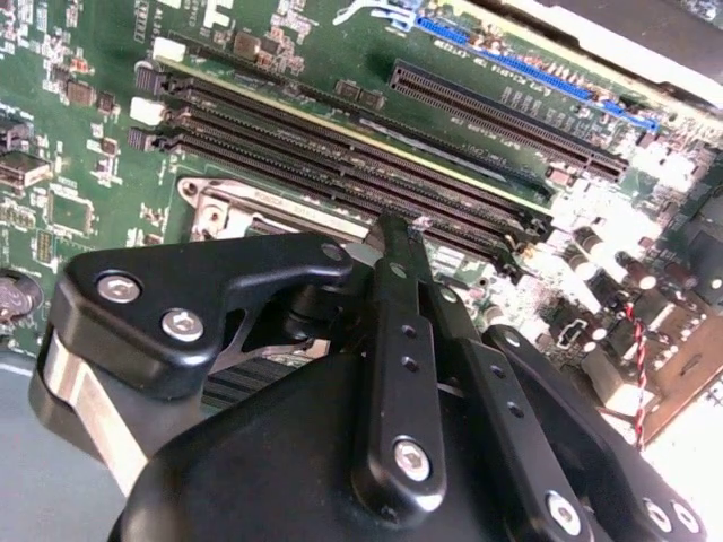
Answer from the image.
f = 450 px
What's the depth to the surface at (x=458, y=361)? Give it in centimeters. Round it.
About 10 centimeters
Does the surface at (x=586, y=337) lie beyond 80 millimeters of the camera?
Yes
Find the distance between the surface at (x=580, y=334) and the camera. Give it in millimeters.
About 194 millimeters
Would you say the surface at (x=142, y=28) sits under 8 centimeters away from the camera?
No
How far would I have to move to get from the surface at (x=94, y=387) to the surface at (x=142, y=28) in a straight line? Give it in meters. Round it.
About 0.13 meters
